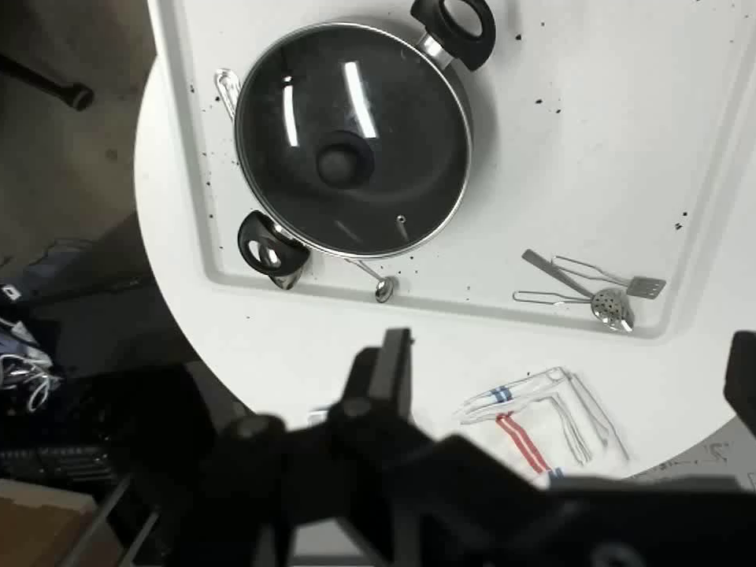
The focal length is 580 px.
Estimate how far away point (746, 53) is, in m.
0.595
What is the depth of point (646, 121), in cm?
64.7
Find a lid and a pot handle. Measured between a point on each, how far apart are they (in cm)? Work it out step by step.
Lid: at (418, 150), depth ≈ 68.4 cm
Pot handle: at (479, 48), depth ≈ 52.3 cm
Difference in the image plane ≈ 8.7 cm
Depth difference = 68.4 − 52.3 = 16.1 cm
Straight-line distance = √(difference in the image plane² + depth difference²) = √(8.7² + 16.1²) = 18.3 cm
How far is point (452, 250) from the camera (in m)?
0.765
